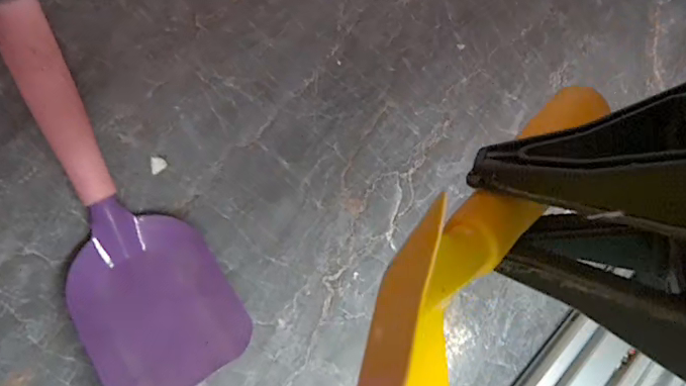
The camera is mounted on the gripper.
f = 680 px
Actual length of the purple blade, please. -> 9.9 centimeters
